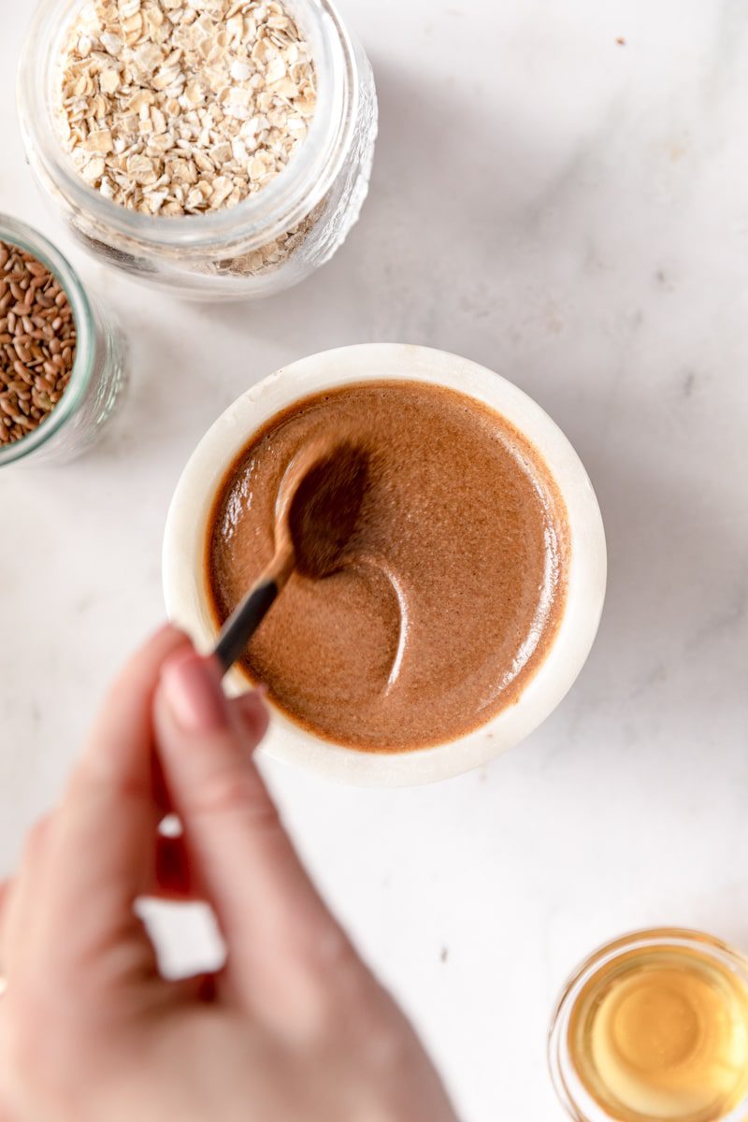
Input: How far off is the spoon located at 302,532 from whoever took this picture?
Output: ~38.4 centimeters
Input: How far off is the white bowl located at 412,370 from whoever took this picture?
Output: ~39.4 centimeters
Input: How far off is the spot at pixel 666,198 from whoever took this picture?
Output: ~43.0 centimeters
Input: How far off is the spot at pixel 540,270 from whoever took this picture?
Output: ~43.1 centimeters
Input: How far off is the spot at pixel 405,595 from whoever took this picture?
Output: ~39.5 centimeters
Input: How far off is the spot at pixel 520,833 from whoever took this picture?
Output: ~44.0 centimeters
